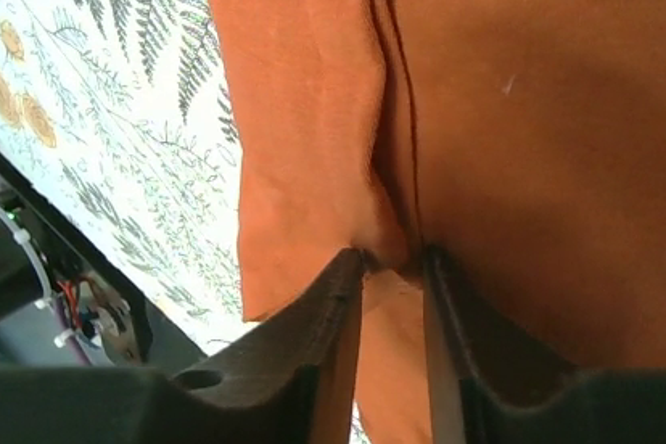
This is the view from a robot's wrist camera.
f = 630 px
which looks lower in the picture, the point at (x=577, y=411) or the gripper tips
The point at (x=577, y=411) is lower in the picture.
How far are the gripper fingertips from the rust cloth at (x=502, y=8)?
Looks like 6.8 centimeters.
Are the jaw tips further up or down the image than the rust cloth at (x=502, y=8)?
In the image, the jaw tips appear further down.
